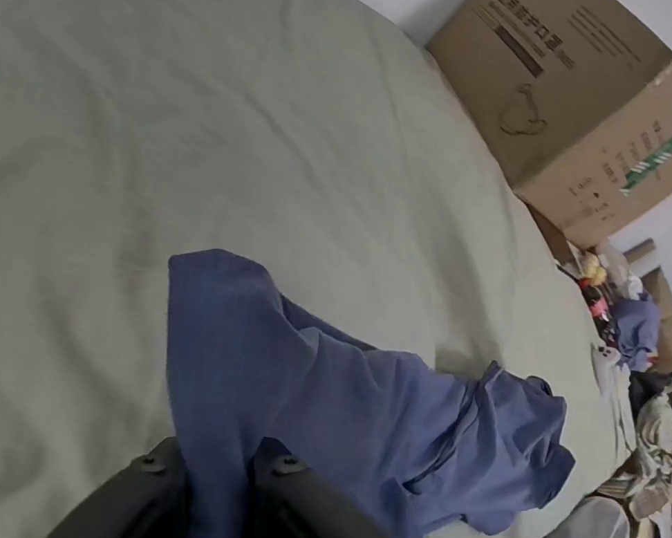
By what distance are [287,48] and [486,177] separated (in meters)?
0.441

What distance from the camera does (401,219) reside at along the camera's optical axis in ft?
1.395

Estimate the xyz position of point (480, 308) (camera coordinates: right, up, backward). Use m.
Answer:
(0.176, -0.045, -0.458)

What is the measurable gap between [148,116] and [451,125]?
0.634 m

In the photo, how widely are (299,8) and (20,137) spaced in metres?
0.584

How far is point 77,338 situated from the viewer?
0.169 meters

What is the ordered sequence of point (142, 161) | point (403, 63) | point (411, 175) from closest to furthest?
point (142, 161) < point (411, 175) < point (403, 63)

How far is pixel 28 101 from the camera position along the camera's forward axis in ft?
0.671

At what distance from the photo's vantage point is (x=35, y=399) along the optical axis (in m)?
0.142

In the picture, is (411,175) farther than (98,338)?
Yes

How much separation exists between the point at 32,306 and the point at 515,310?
55.6 centimetres

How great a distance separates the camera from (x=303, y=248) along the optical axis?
307 millimetres

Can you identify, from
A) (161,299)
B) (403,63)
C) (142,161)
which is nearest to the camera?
(161,299)

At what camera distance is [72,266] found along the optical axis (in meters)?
0.182

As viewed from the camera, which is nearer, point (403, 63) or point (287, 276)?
point (287, 276)

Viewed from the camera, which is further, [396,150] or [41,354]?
[396,150]

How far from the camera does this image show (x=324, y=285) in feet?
0.994

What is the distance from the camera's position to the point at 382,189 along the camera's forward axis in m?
0.431

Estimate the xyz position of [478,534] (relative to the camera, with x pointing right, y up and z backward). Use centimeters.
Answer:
(14.9, -23.7, -30.1)

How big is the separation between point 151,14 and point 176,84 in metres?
0.137

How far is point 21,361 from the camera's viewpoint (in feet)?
0.474

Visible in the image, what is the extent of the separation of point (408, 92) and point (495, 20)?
0.518 m

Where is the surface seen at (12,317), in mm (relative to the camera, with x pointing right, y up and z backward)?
(-161, -25, -149)
